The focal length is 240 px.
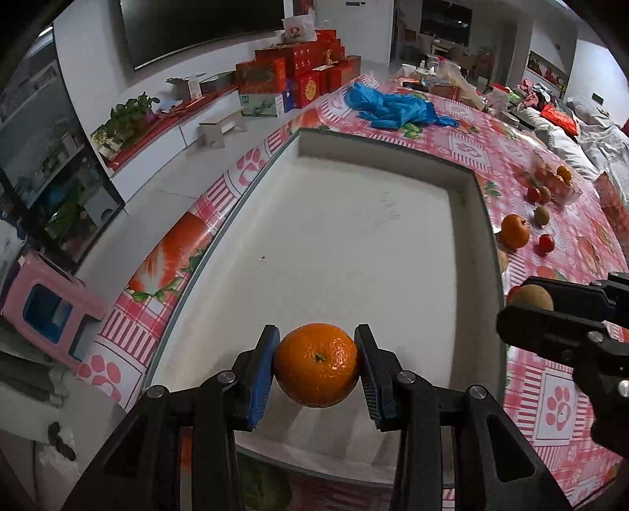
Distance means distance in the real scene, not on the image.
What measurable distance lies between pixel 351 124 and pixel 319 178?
6.86 inches

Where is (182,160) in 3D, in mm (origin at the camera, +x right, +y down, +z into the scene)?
(-863, -703, 1283)

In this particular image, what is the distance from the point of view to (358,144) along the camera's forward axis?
24.4 cm

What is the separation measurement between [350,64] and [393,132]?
2.469 meters

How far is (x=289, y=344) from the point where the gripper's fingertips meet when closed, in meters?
0.036

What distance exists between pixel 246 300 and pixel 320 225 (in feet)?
0.296

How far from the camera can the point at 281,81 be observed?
52.94 inches

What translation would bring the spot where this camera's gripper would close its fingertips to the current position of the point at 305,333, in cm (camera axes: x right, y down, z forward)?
(-0.5, -0.8, -3.1)

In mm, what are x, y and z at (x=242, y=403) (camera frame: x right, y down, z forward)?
(-24, 44, 68)

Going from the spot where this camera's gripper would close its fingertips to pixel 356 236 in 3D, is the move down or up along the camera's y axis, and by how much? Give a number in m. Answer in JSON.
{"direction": "up", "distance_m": 0.063}

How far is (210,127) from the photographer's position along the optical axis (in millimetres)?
1258

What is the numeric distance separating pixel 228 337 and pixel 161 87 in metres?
1.842

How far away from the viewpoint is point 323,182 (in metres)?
0.242

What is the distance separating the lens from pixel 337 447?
0.119 meters

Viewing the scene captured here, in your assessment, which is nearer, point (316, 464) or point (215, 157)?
point (316, 464)

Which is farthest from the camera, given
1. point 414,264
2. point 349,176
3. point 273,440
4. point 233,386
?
point 349,176

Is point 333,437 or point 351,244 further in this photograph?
point 351,244

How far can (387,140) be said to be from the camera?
12.17 inches

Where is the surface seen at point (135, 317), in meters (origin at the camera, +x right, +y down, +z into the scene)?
(-0.139, 0.037, 0.146)

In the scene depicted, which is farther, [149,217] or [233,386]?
[149,217]

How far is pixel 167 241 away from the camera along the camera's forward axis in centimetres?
16.5

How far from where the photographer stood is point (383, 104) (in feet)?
1.161

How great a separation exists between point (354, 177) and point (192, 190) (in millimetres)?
1164

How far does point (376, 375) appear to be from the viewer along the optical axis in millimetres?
80

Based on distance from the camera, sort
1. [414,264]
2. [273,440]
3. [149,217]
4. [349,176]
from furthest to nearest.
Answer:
[149,217], [349,176], [414,264], [273,440]

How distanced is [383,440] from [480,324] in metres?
0.110

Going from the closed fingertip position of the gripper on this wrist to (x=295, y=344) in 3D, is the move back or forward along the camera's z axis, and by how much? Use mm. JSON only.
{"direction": "back", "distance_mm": 35}
